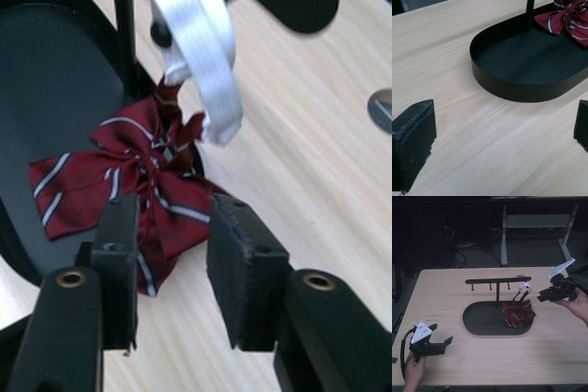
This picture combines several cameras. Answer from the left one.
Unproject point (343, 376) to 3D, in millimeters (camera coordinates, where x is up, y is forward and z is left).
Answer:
(-24, 52, -20)

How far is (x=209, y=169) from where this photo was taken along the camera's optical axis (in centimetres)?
28.6

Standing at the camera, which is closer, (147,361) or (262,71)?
(147,361)

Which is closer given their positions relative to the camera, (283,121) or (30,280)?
(30,280)

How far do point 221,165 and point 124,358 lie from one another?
15.8cm

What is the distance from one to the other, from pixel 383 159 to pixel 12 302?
11.95 inches

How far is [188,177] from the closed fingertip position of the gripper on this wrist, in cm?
12.7

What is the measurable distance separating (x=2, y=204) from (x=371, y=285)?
272 millimetres

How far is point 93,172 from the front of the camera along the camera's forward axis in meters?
0.261

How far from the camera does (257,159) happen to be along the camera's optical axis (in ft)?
0.967

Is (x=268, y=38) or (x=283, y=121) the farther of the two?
(x=268, y=38)

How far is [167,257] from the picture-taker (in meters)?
0.216

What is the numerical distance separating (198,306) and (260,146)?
0.137 meters

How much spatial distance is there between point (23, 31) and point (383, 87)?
0.328m

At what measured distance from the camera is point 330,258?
10.71 inches

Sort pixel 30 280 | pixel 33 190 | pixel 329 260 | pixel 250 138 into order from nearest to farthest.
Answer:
pixel 30 280 < pixel 33 190 < pixel 329 260 < pixel 250 138

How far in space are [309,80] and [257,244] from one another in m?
0.291

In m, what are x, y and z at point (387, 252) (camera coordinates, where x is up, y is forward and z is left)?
(-0.041, 0.281, -0.136)

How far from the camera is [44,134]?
27.3 cm

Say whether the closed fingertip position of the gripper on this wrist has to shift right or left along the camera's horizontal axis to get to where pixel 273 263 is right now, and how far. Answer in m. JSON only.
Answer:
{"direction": "right", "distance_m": 0.025}

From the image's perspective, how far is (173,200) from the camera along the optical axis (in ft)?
0.744

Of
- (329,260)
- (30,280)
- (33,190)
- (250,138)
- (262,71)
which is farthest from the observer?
(262,71)

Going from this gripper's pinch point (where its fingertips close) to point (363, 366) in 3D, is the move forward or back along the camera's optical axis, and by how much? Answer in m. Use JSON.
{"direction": "back", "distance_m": 0.059}

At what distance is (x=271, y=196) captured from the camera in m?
0.284

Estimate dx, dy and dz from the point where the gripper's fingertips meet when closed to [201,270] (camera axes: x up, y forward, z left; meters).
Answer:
(-0.046, 0.142, -0.013)

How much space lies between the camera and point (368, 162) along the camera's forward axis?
0.308 metres

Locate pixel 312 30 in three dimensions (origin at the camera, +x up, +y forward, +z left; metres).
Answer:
(0.051, 0.115, -0.035)
